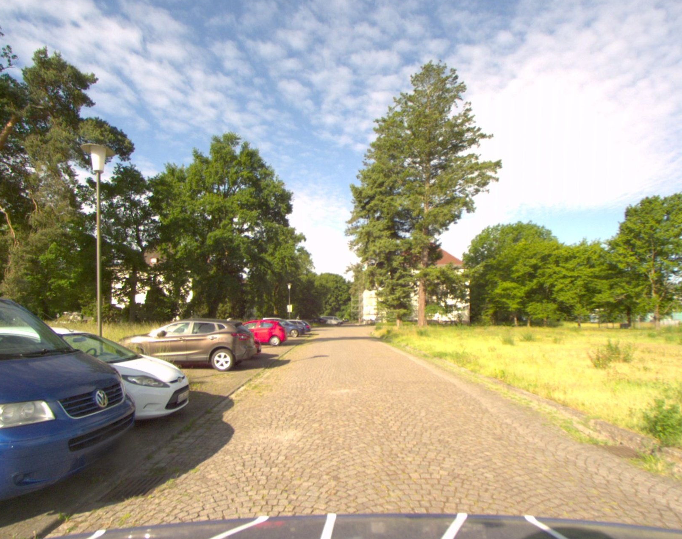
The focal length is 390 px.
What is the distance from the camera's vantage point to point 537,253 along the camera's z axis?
4705cm

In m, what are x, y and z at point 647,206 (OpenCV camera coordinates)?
(24.79, -4.93, 32.73)

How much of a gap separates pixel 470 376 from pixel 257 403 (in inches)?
250

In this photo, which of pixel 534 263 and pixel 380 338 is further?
pixel 534 263

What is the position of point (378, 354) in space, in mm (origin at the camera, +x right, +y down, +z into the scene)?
(1672, 3840, 17040)

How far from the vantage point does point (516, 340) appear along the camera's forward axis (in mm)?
24573

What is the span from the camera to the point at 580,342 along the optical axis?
73.2ft

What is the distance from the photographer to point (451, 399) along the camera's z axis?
7885mm

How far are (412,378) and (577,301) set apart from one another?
40393mm

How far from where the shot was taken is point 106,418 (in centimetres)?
360

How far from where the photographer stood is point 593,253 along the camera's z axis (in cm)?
4239

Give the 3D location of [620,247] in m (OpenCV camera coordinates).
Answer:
(22.89, -1.65, 32.63)

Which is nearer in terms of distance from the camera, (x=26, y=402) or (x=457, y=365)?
(x=26, y=402)

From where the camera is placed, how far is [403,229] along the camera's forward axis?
1770 inches

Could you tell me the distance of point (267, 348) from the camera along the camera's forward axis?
21.1 metres

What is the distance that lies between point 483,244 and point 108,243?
5589 centimetres

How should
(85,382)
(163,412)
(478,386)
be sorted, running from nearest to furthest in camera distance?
(85,382) < (163,412) < (478,386)

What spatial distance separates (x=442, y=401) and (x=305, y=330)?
25.1m

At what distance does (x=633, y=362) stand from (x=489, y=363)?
544 centimetres

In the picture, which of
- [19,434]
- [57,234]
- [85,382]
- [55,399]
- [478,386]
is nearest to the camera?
[19,434]

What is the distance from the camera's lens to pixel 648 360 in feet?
45.7

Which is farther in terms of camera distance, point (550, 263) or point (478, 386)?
point (550, 263)

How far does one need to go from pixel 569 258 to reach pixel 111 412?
162ft
